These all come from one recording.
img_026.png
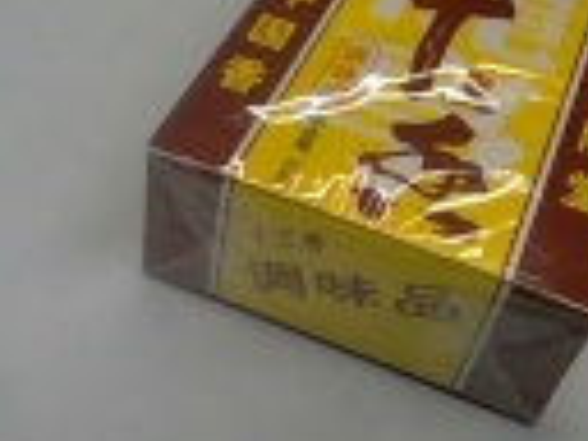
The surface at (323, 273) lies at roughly 12.9 cm from the camera.
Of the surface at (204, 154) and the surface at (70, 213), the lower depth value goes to the surface at (204, 154).
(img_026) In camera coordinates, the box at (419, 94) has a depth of 14.2 cm.
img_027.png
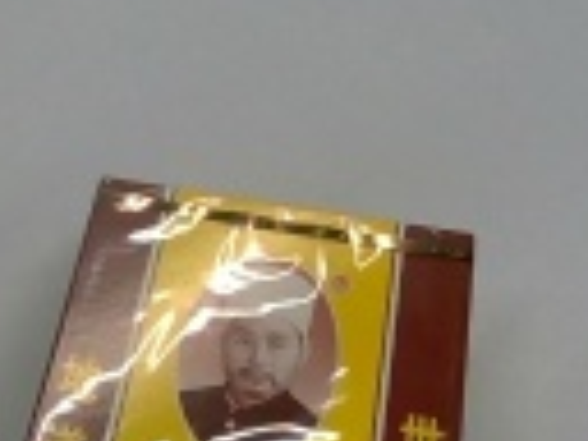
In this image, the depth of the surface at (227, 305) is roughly 14.6 cm.
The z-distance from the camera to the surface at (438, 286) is 15.2 cm.
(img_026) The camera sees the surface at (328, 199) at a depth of 12.5 cm.
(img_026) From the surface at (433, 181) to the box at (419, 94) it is 1.7 cm.
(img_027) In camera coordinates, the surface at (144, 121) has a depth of 19.5 cm.
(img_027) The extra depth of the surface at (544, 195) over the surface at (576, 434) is 2.6 cm.
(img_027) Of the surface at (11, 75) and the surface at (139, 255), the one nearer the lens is the surface at (139, 255).
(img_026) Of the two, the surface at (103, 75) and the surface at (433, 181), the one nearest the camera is the surface at (433, 181).
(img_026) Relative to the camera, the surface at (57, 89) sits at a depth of 17.0 cm.
